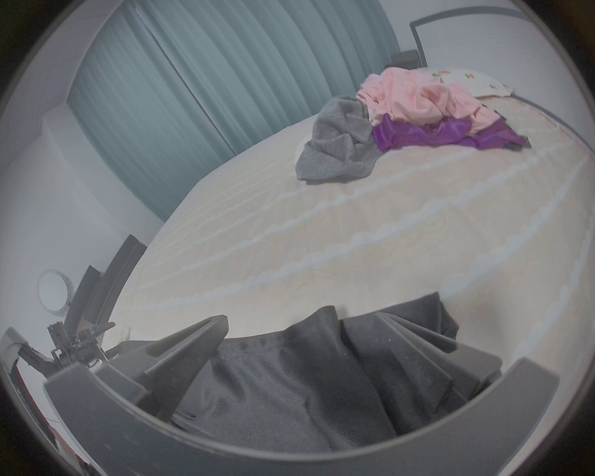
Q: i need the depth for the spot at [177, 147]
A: Close to 124.9 cm.
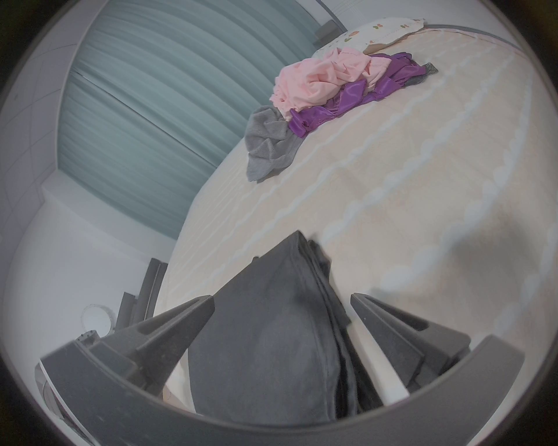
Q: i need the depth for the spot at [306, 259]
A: Close to 14.0 cm.
